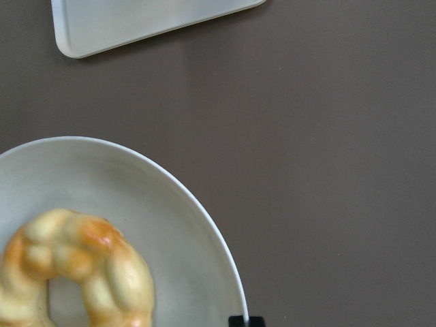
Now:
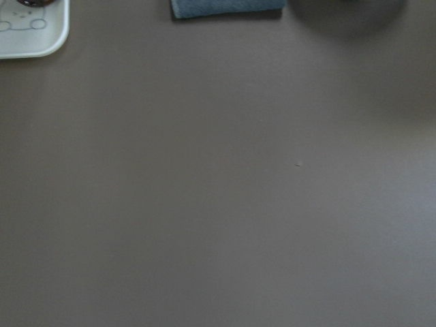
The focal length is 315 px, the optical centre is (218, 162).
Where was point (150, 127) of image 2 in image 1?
[381, 48]
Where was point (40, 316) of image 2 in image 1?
[299, 243]
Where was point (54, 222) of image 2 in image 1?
[297, 155]
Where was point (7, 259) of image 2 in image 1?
[258, 195]
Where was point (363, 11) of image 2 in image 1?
out of view
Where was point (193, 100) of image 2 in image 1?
[424, 12]
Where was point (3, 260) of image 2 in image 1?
[255, 196]
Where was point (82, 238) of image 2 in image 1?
[328, 166]
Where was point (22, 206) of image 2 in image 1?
[265, 145]
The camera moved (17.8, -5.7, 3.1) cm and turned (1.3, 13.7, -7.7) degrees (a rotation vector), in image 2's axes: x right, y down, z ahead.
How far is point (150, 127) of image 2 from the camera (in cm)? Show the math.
Match in image 1: (381, 48)
Lens distortion: small
With the camera's turn undone = (381, 48) rotated by (-1.3, -13.7, 7.7) degrees = (306, 82)
Parallax in x = 306 - 150 = 156 px
Pixels from centre = 306 - 218 = 88 px
Depth = (focal length * move right - pixels from centre * move ahead) / parallax = (315 * 17.8 - 88 * 3.1) / 156 = (5607 - 272.8) / 156 = 5334.2 / 156 = 34.2 cm
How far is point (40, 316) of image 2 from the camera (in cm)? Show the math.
Match in image 1: (299, 243)
Lens distortion: small
With the camera's turn undone = (299, 243) rotated by (-1.3, -13.7, 7.7) degrees = (211, 253)
Parallax in x = 211 - 40 = 171 px
Pixels from centre = 211 - 218 = -7 px
Depth = (focal length * move right - pixels from centre * move ahead) / parallax = (315 * 17.8 - (-7) * 3.1) / 171 = (5607 - (-21.7)) / 171 = 5628.7 / 171 = 32.9 cm
